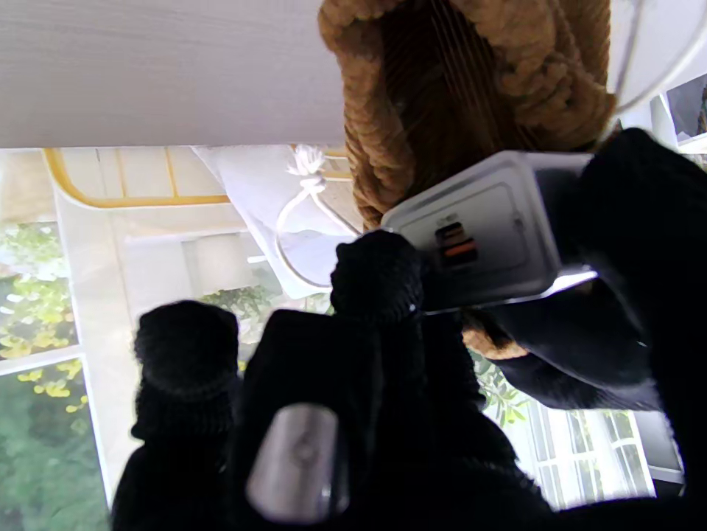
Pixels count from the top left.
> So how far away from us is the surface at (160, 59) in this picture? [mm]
It's roughly 309 mm from the lens.
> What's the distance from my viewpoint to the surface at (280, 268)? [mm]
The camera is 519 mm from the surface at (280, 268).
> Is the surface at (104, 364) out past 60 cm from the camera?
no
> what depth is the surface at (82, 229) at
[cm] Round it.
Maybe 41 cm.
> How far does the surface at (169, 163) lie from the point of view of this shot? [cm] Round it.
47 cm.
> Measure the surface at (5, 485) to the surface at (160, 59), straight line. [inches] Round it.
Best guess: 15 in.
